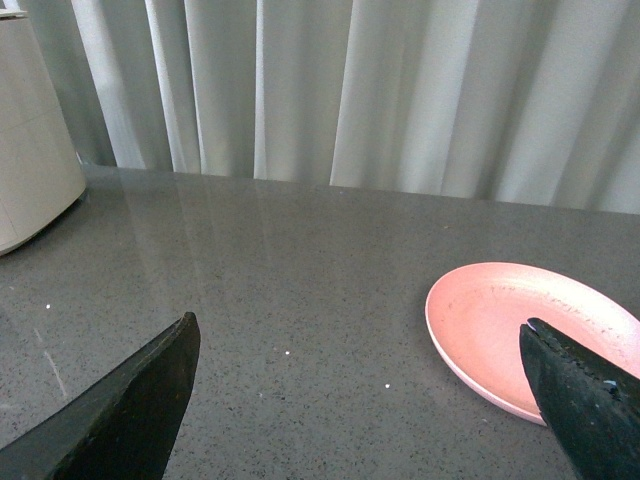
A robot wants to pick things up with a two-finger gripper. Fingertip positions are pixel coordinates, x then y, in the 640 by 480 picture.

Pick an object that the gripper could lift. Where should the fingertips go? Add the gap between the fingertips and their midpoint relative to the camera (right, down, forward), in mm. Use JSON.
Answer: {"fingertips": [[455, 414], [476, 374]], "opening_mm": 54, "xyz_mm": [133, 133, 358]}

